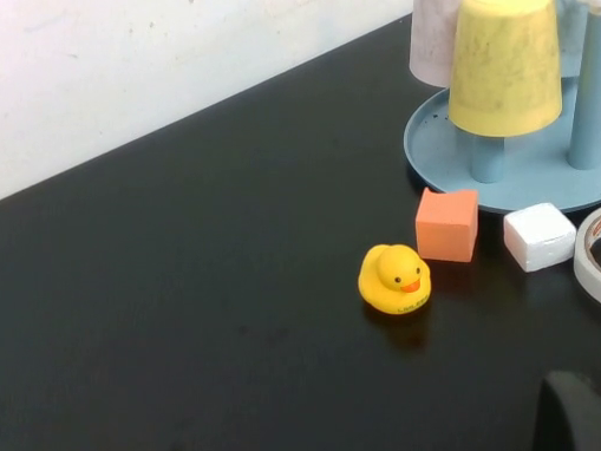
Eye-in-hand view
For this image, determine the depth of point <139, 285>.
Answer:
0.512 meters
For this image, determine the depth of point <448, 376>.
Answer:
0.416 meters
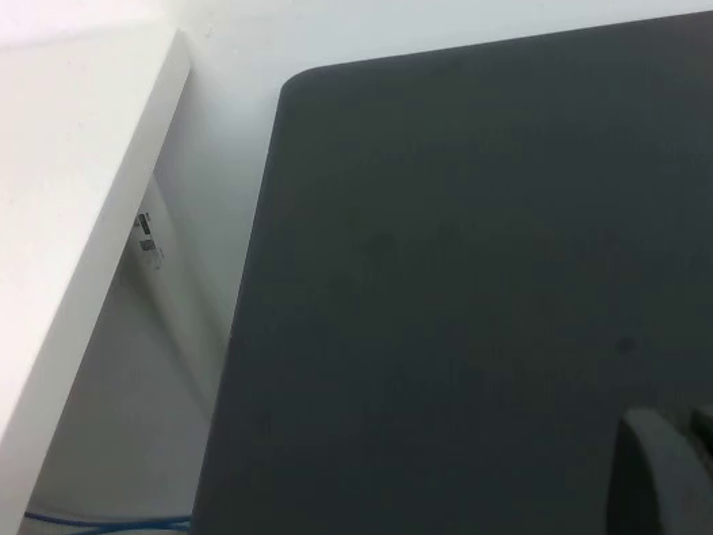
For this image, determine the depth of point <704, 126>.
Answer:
0.493 meters
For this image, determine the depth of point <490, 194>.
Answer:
0.494 meters
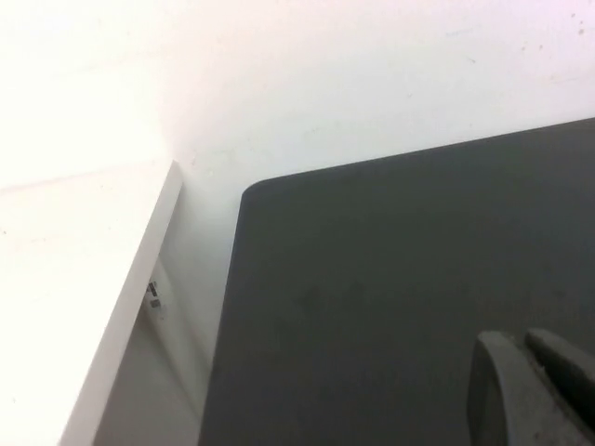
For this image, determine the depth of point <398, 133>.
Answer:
0.629 meters
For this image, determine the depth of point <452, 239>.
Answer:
0.531 meters
